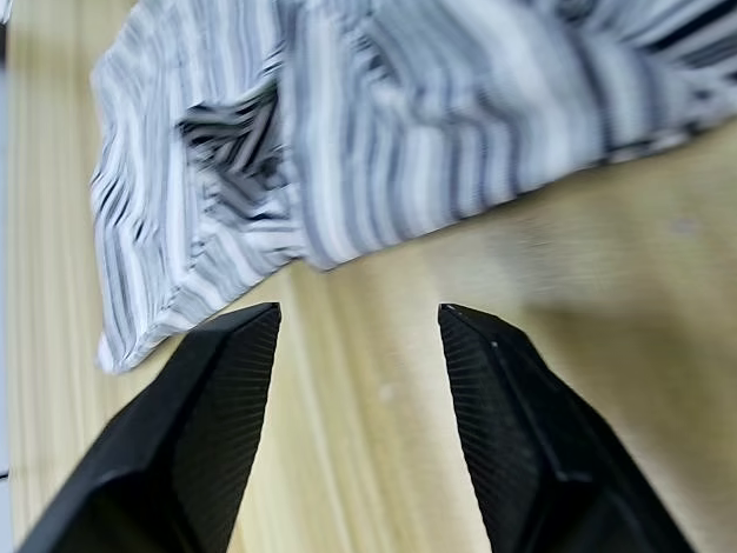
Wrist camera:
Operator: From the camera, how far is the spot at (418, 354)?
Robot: 0.123 meters.
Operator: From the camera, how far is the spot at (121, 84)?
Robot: 0.329 meters.
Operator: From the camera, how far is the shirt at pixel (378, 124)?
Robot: 0.117 meters.
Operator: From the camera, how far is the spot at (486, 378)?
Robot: 0.067 meters.
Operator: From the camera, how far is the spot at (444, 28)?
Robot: 0.101 meters.
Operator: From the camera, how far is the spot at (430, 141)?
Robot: 0.109 meters.
